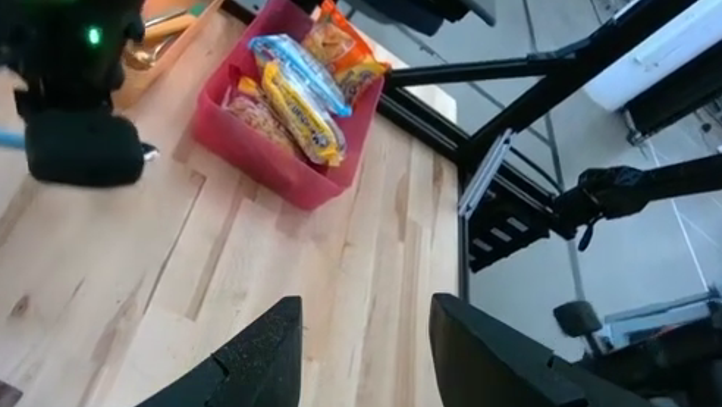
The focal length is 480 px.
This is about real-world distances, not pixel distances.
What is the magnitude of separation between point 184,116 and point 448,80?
383 mm

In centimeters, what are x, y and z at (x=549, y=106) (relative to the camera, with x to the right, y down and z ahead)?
(27.2, -14.0, 72.2)

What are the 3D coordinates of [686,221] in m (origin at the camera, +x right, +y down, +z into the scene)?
(2.791, 0.160, 4.289)

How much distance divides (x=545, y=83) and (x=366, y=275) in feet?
1.26

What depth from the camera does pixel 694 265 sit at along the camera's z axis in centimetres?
385.4

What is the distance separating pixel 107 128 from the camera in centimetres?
28.7

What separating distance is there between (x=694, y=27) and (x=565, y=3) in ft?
4.85

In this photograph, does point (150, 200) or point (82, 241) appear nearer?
point (82, 241)

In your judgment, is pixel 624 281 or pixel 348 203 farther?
pixel 624 281

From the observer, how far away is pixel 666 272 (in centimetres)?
346.1

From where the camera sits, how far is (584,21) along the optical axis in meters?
5.27

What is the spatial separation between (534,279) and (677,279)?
1753 millimetres

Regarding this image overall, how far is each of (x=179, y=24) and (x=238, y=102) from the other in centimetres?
12.4

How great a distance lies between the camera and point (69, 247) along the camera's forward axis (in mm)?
375

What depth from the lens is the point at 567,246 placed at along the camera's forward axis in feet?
9.15

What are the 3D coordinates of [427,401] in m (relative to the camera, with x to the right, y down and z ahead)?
(0.073, 0.219, 0.520)

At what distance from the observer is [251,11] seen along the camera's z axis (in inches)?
25.86

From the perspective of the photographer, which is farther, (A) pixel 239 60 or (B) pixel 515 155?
(B) pixel 515 155

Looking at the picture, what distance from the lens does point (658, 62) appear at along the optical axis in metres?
4.30

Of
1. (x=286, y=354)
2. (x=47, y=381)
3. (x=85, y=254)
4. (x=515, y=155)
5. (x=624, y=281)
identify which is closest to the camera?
(x=286, y=354)

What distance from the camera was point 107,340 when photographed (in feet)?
1.17

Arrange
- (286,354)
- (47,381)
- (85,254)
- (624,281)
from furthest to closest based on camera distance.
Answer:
(624,281)
(85,254)
(47,381)
(286,354)

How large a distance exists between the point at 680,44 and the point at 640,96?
0.61m
